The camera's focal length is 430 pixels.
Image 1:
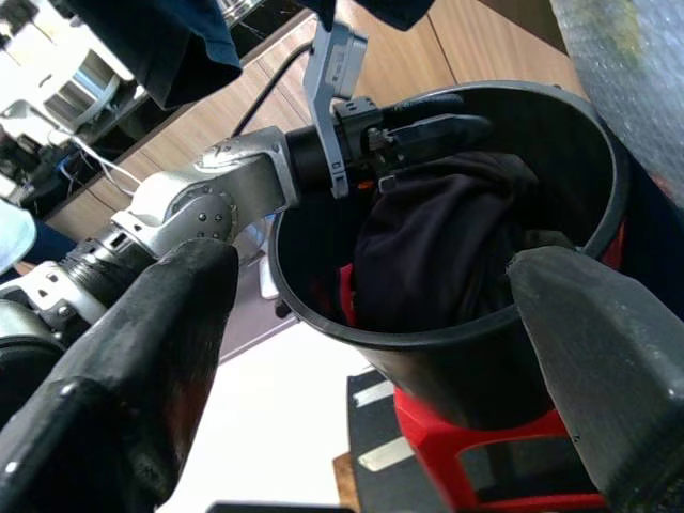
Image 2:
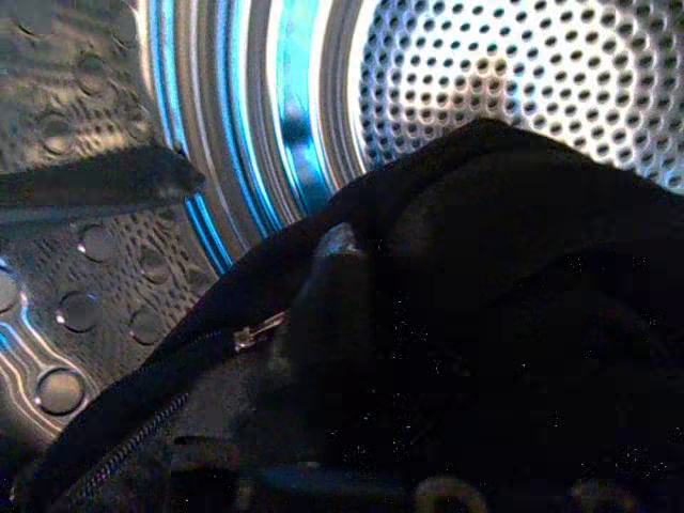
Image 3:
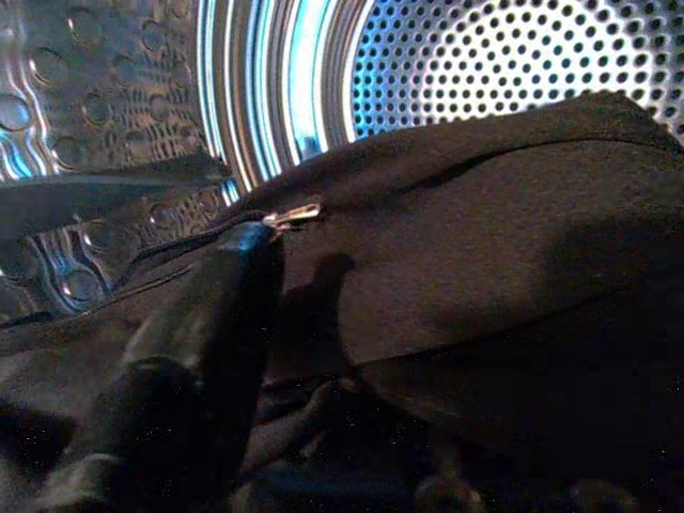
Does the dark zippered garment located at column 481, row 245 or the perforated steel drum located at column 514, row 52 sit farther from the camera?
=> the perforated steel drum
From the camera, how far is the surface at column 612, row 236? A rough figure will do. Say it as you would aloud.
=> eighty-three millimetres
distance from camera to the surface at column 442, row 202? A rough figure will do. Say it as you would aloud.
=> ninety-eight millimetres
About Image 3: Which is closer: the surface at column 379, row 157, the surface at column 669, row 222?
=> the surface at column 669, row 222
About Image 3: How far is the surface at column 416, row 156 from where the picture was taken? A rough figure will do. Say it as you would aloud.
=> one hundred three millimetres
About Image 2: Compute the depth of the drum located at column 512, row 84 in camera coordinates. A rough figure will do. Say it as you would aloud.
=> three hundred thirty-six millimetres
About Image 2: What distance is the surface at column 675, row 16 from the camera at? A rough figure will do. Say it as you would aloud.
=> two hundred eighty-nine millimetres
